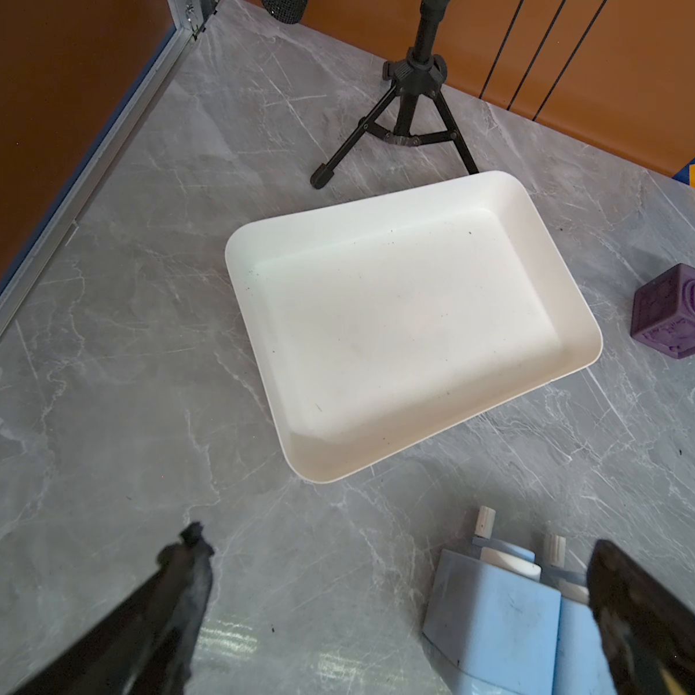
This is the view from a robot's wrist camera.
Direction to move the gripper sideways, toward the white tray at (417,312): right.
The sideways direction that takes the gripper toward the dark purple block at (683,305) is right.
